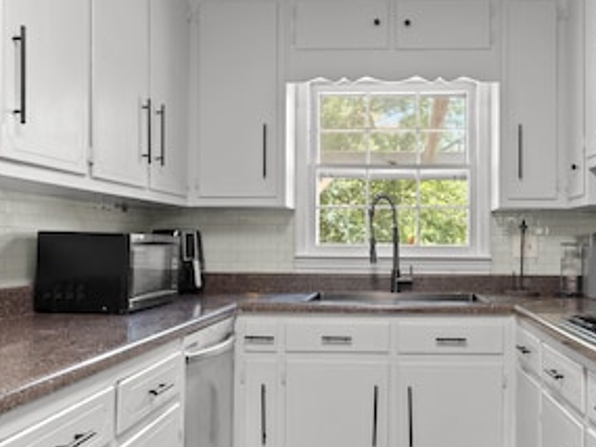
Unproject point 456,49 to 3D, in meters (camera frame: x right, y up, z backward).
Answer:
(0.80, 0.87, -3.56)

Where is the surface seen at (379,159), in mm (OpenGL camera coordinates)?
(446, 338, -3835)

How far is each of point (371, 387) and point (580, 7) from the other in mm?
1984

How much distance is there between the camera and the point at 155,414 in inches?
83.2

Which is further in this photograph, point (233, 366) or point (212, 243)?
point (212, 243)

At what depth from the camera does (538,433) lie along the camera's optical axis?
8.27 ft

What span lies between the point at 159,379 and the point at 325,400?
3.68 feet

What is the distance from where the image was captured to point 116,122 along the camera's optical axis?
2817mm

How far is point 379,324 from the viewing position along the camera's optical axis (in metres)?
3.06

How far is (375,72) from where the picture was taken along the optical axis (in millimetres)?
3621

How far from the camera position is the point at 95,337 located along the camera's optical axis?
2.01 m

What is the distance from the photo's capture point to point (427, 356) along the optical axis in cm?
303

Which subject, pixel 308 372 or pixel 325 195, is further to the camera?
pixel 325 195

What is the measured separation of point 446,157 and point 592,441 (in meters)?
2.14

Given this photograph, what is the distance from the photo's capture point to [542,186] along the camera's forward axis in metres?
3.43

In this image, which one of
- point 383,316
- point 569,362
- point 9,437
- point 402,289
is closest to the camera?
point 9,437

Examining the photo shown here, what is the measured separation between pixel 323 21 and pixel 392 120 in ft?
2.02

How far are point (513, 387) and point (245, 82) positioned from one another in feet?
6.46

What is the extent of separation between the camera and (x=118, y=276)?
2610 mm

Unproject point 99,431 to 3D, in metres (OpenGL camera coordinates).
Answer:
(-0.45, -0.48, -1.69)

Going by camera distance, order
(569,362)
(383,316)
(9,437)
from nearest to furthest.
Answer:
(9,437) < (569,362) < (383,316)

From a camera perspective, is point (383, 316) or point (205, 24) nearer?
point (383, 316)

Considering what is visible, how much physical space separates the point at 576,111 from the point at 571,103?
0.23 feet
